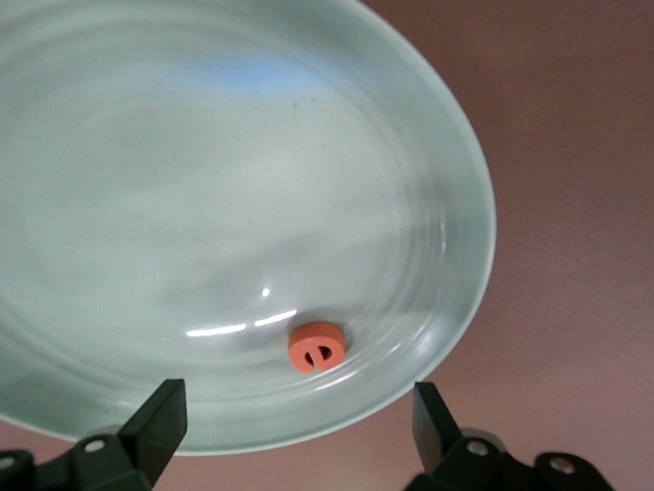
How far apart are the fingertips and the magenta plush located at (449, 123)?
I can't find the magenta plush in this picture.
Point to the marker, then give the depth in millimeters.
I don't see a marker.
